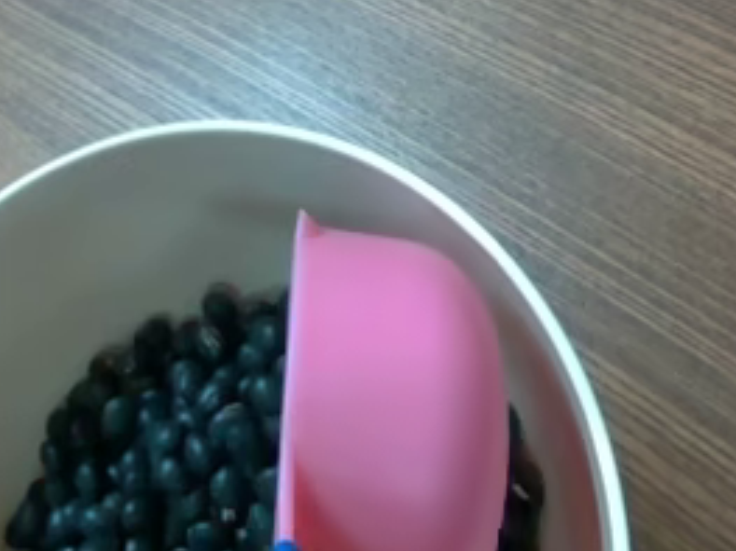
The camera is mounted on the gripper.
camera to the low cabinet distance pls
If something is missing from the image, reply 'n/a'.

n/a

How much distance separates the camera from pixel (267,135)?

Around 17.4 centimetres.

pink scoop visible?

Yes.

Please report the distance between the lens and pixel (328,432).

Around 12.0 centimetres.

